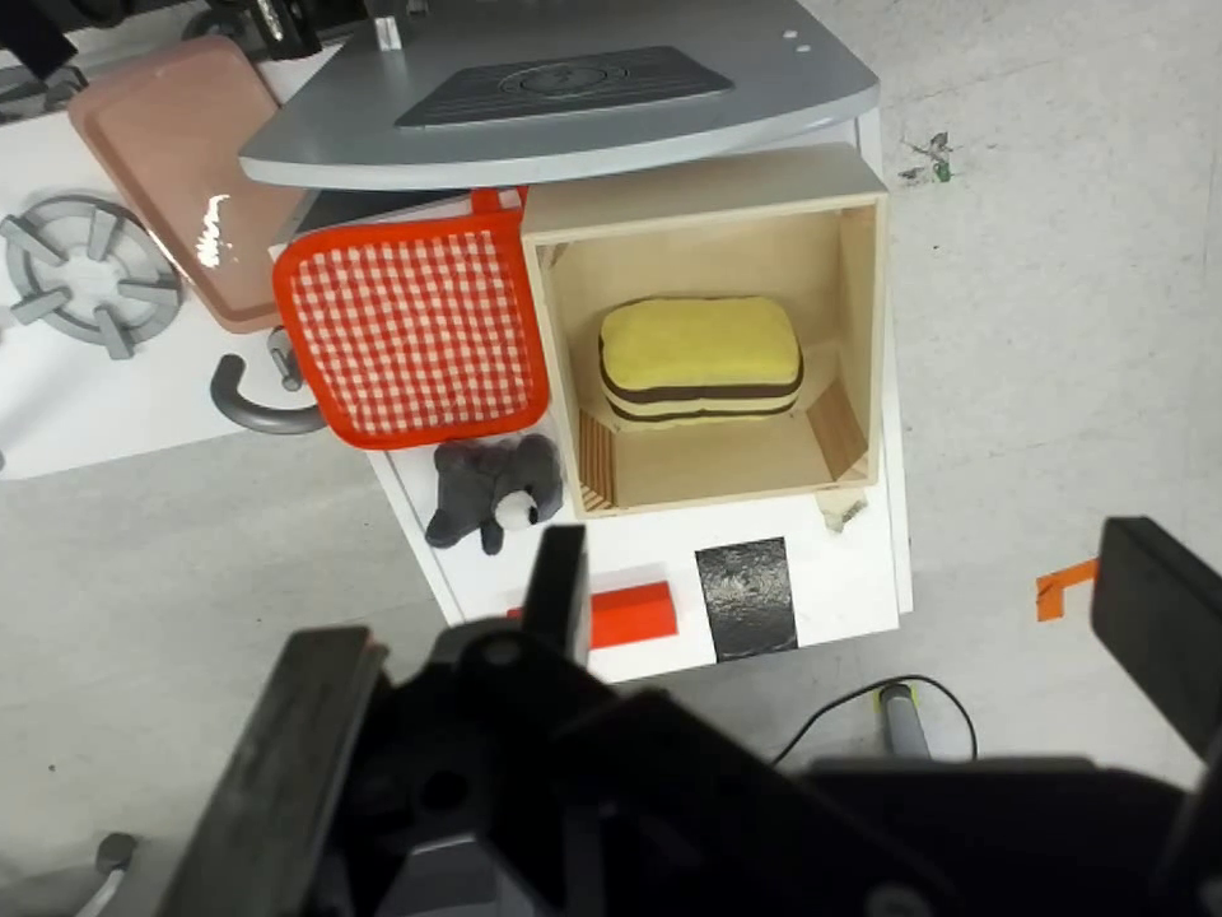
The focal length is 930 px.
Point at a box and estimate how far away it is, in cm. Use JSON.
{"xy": [719, 469], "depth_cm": 41.9}
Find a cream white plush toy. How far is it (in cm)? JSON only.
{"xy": [698, 347], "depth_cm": 38.2}
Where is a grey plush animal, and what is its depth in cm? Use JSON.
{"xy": [493, 487], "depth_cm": 43.5}
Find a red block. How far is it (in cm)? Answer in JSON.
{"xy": [633, 613], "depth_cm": 50.8}
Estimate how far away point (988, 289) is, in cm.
132.9
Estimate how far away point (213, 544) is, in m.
1.505
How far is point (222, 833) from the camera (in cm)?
8.5
